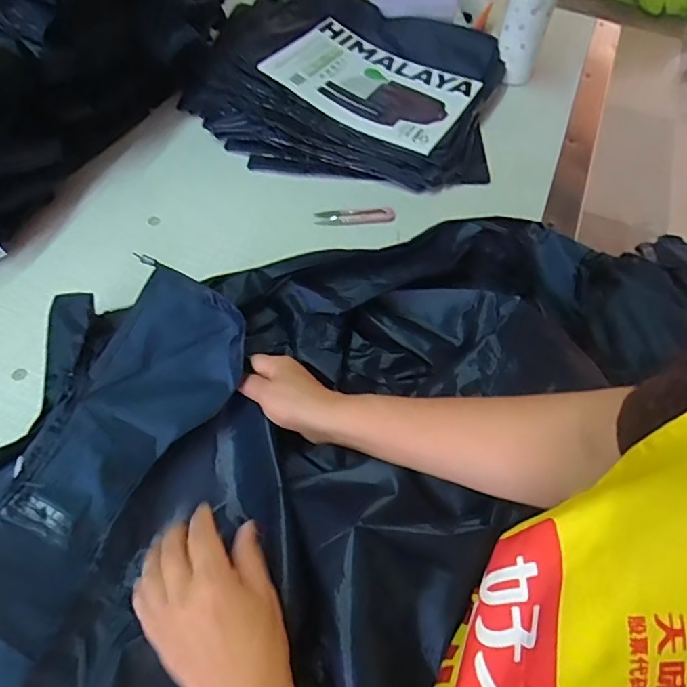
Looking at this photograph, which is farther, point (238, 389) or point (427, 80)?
point (427, 80)

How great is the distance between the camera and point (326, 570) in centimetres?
38.4

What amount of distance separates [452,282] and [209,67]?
0.500 m

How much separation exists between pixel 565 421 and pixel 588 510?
0.393 ft

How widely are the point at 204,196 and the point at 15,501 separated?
0.428 meters

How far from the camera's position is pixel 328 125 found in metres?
0.728

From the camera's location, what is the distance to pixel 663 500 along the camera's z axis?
20.9 cm

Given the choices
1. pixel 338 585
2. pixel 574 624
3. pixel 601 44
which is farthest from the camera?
pixel 601 44

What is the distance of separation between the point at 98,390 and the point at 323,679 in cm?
30.7

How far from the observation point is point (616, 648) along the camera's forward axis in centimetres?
19.6

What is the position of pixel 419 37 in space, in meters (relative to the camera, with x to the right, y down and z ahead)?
(0.128, -0.515, 0.857)

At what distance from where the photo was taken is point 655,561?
0.659 ft

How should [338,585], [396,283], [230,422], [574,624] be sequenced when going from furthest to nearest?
1. [396,283]
2. [230,422]
3. [338,585]
4. [574,624]

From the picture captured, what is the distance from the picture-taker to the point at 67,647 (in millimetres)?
361

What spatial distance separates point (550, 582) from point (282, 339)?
0.373 m

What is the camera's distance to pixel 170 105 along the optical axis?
2.434 feet

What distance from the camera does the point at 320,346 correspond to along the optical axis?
51.7 centimetres

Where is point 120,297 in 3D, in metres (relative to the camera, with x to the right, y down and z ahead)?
(-0.251, -0.052, 0.572)

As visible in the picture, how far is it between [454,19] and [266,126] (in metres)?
0.413

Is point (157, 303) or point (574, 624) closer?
point (574, 624)

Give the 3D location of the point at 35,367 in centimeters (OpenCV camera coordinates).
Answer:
(-31.6, 2.5, 52.3)

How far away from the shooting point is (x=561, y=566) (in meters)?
0.235

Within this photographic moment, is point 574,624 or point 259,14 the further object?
point 259,14
